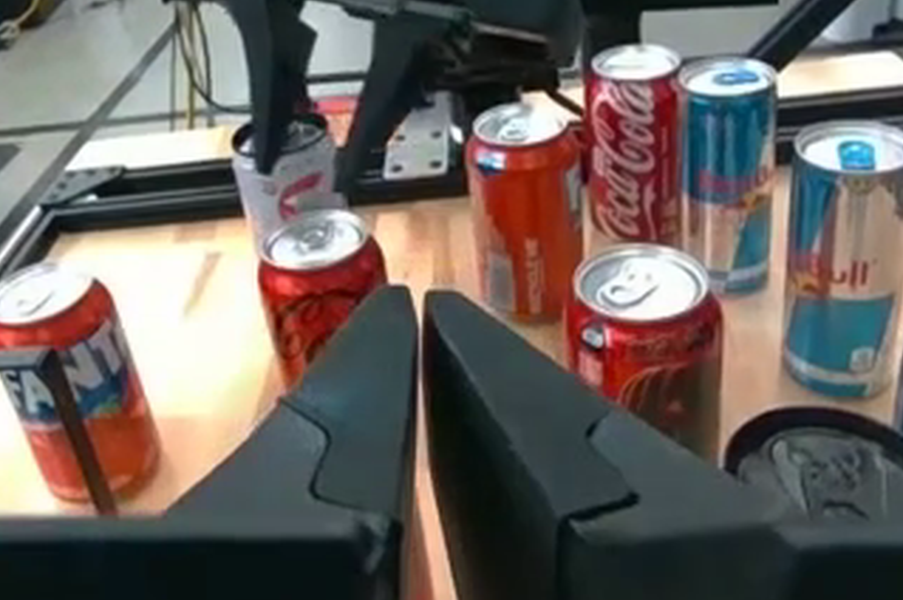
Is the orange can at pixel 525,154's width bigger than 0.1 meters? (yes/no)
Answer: No.
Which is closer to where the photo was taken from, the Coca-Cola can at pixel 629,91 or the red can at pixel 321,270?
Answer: The red can.
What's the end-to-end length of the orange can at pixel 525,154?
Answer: About 0.132 meters.
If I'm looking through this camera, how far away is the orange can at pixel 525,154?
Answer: About 0.517 meters.
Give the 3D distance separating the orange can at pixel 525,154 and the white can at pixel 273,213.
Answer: About 0.146 meters.
